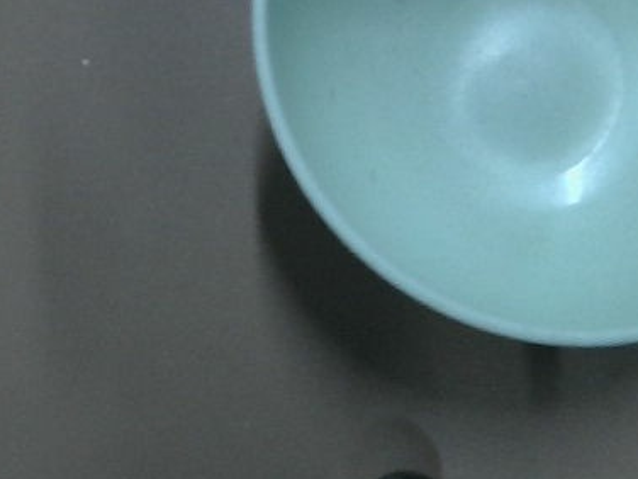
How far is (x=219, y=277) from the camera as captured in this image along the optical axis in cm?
21.5

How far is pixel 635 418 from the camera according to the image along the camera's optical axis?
208mm

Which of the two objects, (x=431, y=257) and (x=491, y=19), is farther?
(x=491, y=19)

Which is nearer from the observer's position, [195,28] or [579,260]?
[579,260]

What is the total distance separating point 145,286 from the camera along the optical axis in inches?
8.51

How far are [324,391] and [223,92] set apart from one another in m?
0.09

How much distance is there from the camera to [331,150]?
0.592 feet

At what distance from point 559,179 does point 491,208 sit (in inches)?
0.81

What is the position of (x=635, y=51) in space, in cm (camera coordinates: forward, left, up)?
(20.4, -8.4, 5.0)

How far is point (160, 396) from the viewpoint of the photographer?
215 millimetres

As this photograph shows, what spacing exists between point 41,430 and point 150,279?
0.163ft

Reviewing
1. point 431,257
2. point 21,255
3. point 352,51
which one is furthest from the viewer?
point 21,255

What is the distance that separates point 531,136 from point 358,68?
5.0cm

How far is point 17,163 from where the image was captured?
0.720 feet

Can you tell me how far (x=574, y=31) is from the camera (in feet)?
0.68

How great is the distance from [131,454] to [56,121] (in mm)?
93

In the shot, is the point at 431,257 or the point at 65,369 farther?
the point at 65,369

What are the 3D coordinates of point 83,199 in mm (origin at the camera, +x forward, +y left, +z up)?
(218, 64, 11)

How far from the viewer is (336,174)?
17.7cm

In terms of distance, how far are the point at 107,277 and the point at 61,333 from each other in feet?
0.06

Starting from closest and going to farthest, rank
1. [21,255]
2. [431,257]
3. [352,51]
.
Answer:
[431,257] < [352,51] < [21,255]

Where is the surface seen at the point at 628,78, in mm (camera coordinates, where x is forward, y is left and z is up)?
(205, -83, 43)

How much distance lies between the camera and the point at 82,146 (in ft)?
0.72
